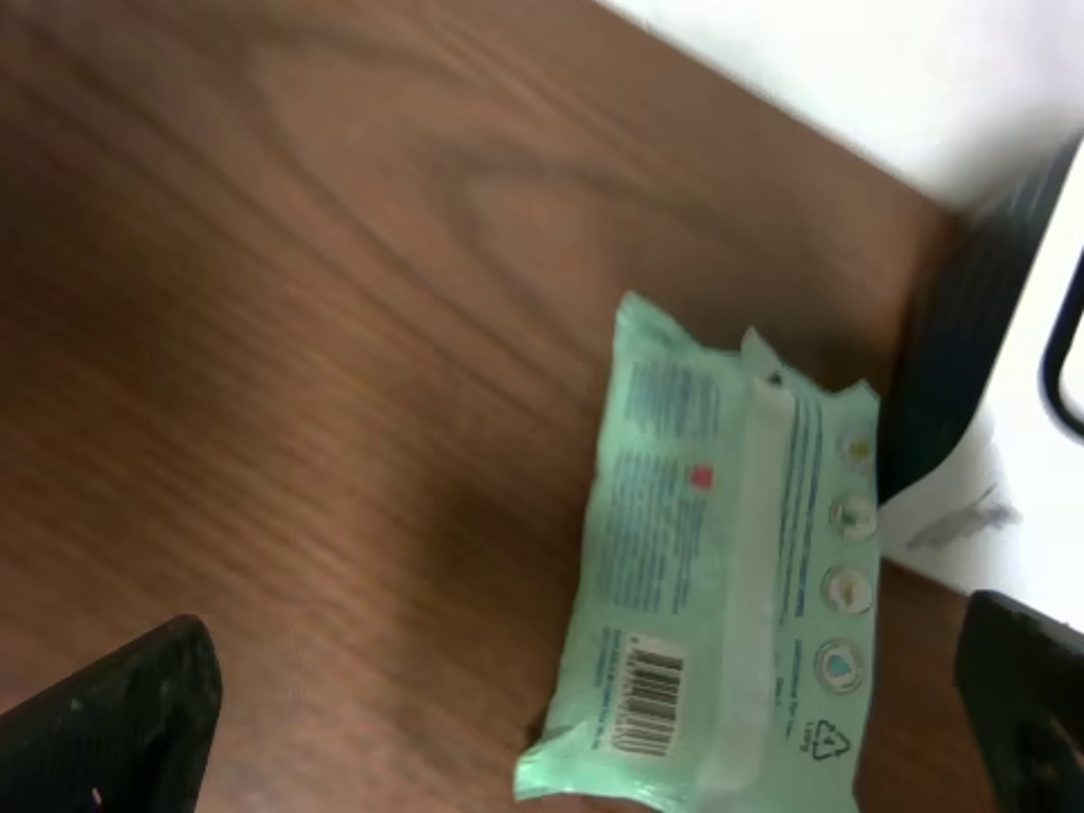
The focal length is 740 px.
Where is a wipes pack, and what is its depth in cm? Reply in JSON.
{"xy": [737, 726], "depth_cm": 19.0}
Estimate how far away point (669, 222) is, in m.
0.247
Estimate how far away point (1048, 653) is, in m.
0.076
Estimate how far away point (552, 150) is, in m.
0.248
